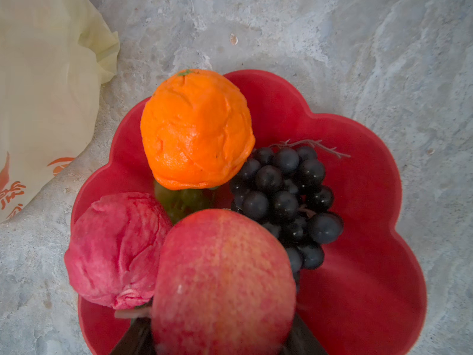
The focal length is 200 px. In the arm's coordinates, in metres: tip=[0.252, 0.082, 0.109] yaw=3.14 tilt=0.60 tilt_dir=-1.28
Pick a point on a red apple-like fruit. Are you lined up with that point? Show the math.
Red apple-like fruit: at (223, 305)
Where the gripper would land, going straight down: (216, 300)
Error right in the image ≈ 0.008 m
Error up in the image ≈ 0.010 m, after correcting for the viewing angle (in raw pixels, the point is below the landing spot)
Image right, in the arm's axes = (cos(yaw), sin(yaw)) = (cos(3.14), sin(3.14)) = (-1.000, 0.002)
Image up, in the arm's axes = (-sin(yaw), cos(yaw)) = (-0.002, -1.000)
Move = error right * image right + error up * image up = 0.008 * (-1.000, 0.002) + 0.010 * (-0.002, -1.000) = (-0.008, -0.010) m
Goal = tip + move = (0.252, 0.082) + (-0.008, -0.010) = (0.244, 0.072) m
Length of the move = sqrt((-0.008)^2 + (-0.010)^2) = 0.013 m
Lined up (within 0.02 m)? 0.013 < 0.02, so yes
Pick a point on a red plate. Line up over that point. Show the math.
Red plate: at (361, 298)
Where the gripper would land, going straight down: (216, 300)
Error right in the image ≈ 0.093 m
Error up in the image ≈ -0.018 m
Image right, in the arm's axes = (cos(yaw), sin(yaw)) = (cos(3.14), sin(3.14)) = (-1.000, 0.002)
Image up, in the arm's axes = (-sin(yaw), cos(yaw)) = (-0.002, -1.000)
Move = error right * image right + error up * image up = 0.093 * (-1.000, 0.002) + (-0.018) * (-0.002, -1.000) = (-0.093, 0.018) m
Goal = tip + move = (0.252, 0.082) + (-0.093, 0.018) = (0.159, 0.100) m
Length of the move = sqrt((-0.093)^2 + 0.018^2) = 0.095 m
Lined up already (within 0.02 m)? 0.095 >= 0.02, so no
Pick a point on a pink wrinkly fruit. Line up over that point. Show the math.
Pink wrinkly fruit: at (111, 258)
Where the gripper would land, going straight down: (216, 300)
Error right in the image ≈ -0.054 m
Error up in the image ≈ 0.016 m
Image right, in the arm's axes = (cos(yaw), sin(yaw)) = (cos(3.14), sin(3.14)) = (-1.000, 0.002)
Image up, in the arm's axes = (-sin(yaw), cos(yaw)) = (-0.002, -1.000)
Move = error right * image right + error up * image up = -0.054 * (-1.000, 0.002) + 0.016 * (-0.002, -1.000) = (0.054, -0.016) m
Goal = tip + move = (0.252, 0.082) + (0.054, -0.016) = (0.306, 0.066) m
Length of the move = sqrt(0.054^2 + (-0.016)^2) = 0.056 m
Lined up already (within 0.02 m)? 0.056 >= 0.02, so no
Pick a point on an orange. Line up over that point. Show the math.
Orange: at (196, 127)
Where the gripper would land, going straight down: (216, 300)
Error right in the image ≈ -0.010 m
Error up in the image ≈ 0.078 m
Image right, in the arm's axes = (cos(yaw), sin(yaw)) = (cos(3.14), sin(3.14)) = (-1.000, 0.002)
Image up, in the arm's axes = (-sin(yaw), cos(yaw)) = (-0.002, -1.000)
Move = error right * image right + error up * image up = -0.010 * (-1.000, 0.002) + 0.078 * (-0.002, -1.000) = (0.010, -0.078) m
Goal = tip + move = (0.252, 0.082) + (0.010, -0.078) = (0.262, 0.004) m
Length of the move = sqrt(0.010^2 + (-0.078)^2) = 0.079 m
Lined up already (within 0.02 m)? 0.079 >= 0.02, so no
